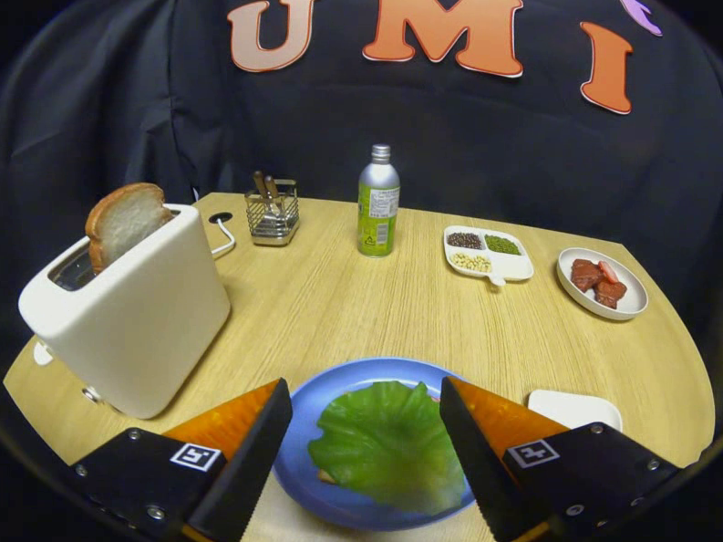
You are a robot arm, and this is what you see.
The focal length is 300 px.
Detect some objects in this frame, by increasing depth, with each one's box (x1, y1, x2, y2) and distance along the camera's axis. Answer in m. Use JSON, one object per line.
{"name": "bread slice", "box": [86, 182, 173, 274], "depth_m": 0.199}
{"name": "green lettuce leaf", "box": [308, 381, 464, 515], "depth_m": 0.201}
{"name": "white divided dish", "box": [527, 390, 623, 432], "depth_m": 0.235}
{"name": "red meat piece", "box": [594, 280, 627, 308], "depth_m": 0.399}
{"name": "green bottle", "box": [358, 144, 400, 257], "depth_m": 0.434}
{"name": "red meat piece", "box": [571, 259, 603, 292], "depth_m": 0.437}
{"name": "white divided dish", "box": [442, 225, 534, 286], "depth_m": 0.471}
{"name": "metal wire basket", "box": [244, 179, 300, 245], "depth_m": 0.511}

